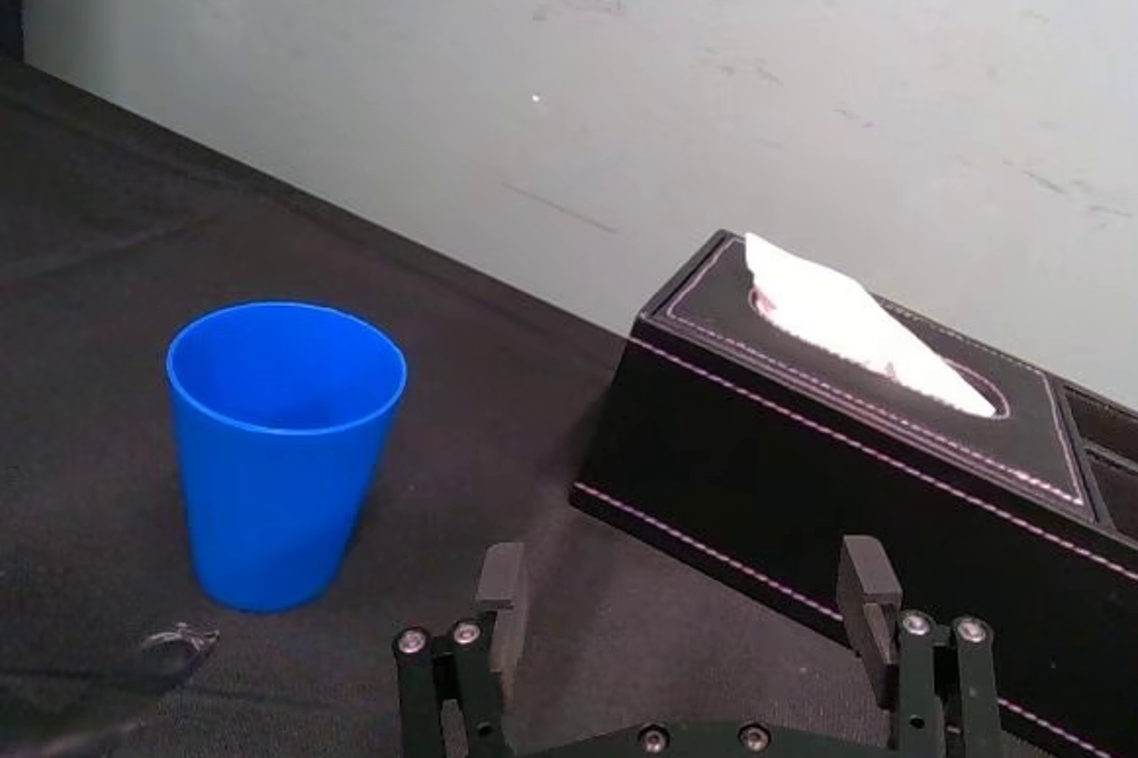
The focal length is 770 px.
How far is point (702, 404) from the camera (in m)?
0.285
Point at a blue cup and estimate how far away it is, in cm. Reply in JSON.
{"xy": [284, 451], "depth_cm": 19.8}
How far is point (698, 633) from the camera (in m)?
0.288
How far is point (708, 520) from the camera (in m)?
0.303
